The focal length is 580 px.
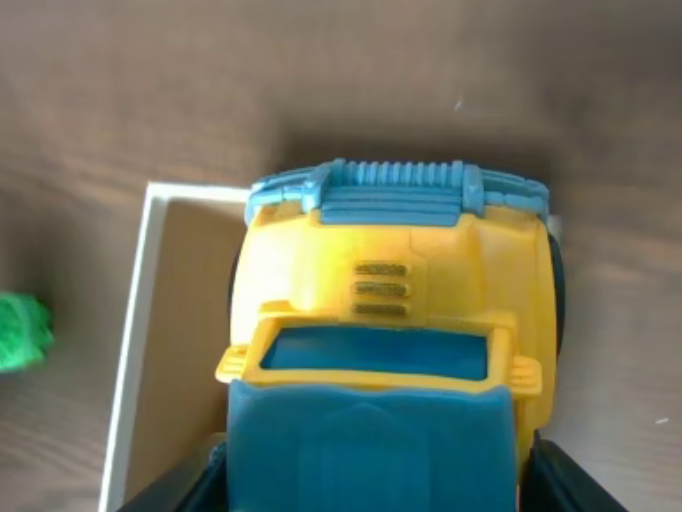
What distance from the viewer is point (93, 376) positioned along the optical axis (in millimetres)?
396

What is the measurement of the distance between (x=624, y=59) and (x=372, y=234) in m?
0.285

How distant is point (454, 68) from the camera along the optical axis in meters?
0.338

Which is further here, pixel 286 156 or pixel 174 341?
pixel 286 156

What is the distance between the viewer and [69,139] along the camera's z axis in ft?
1.373

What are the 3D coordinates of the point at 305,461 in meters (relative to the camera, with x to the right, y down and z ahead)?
(-0.005, 0.028, 0.079)

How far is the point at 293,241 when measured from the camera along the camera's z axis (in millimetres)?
93

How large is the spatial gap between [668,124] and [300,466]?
11.91 inches

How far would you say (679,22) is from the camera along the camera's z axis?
30.2cm

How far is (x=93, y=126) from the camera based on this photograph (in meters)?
0.413

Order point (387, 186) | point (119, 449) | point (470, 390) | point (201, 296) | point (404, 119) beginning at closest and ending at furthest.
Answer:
point (470, 390) < point (387, 186) < point (119, 449) < point (201, 296) < point (404, 119)

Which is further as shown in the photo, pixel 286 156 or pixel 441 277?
pixel 286 156

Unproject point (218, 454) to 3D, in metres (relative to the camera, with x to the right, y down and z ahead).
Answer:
(-0.019, 0.031, 0.090)

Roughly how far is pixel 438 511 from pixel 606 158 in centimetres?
28.2

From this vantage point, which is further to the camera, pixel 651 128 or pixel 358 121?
pixel 358 121

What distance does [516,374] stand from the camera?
82 mm

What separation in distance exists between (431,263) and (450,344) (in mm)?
13

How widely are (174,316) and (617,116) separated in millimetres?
255

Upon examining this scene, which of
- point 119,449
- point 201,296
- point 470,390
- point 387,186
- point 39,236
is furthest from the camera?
point 39,236

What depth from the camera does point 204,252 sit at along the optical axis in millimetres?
290

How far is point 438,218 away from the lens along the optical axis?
91 mm

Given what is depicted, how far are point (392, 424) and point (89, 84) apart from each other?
0.413 m

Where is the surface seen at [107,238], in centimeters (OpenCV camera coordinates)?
(-15.9, -1.2, 40.2)
